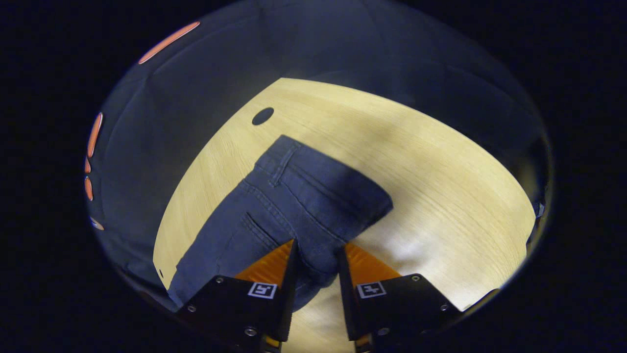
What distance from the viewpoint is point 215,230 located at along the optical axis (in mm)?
177

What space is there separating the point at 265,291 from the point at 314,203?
3.94 inches

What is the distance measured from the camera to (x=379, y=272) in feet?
0.258

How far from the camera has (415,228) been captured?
0.112 m

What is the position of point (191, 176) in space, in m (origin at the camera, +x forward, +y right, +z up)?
(0.297, -0.300, 0.011)

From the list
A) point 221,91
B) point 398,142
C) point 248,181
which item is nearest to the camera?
point 398,142

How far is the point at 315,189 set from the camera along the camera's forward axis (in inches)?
6.04

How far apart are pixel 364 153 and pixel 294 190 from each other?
88mm

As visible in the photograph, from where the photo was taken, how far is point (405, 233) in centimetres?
11.3

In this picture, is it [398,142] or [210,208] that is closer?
[398,142]

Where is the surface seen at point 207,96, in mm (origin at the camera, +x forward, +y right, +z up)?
(253, -253, 225)

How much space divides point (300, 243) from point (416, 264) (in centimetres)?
11.0

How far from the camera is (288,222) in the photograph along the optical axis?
0.147m

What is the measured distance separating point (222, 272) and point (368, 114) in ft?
1.006

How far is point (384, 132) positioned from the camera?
0.547 feet

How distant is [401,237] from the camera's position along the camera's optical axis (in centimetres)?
11.3

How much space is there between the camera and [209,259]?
15.7cm

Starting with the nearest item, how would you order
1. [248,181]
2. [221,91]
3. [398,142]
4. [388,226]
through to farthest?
[388,226]
[398,142]
[248,181]
[221,91]

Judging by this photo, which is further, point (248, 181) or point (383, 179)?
point (248, 181)

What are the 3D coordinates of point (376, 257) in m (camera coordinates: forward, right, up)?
(0.114, 0.055, -0.076)

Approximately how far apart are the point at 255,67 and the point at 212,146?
10.02 inches

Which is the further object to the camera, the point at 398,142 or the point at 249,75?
the point at 249,75

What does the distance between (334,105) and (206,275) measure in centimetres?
35.4
